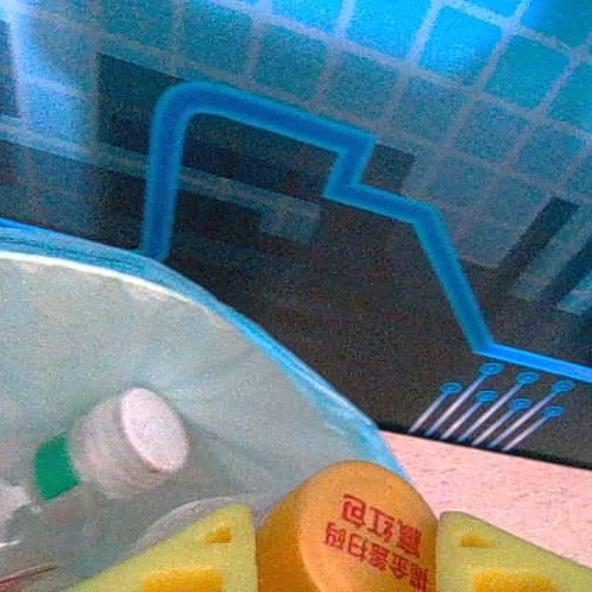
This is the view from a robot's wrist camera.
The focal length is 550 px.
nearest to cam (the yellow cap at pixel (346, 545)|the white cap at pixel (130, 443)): yellow cap
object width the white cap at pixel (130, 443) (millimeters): 45
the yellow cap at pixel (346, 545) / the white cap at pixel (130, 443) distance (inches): 5.9
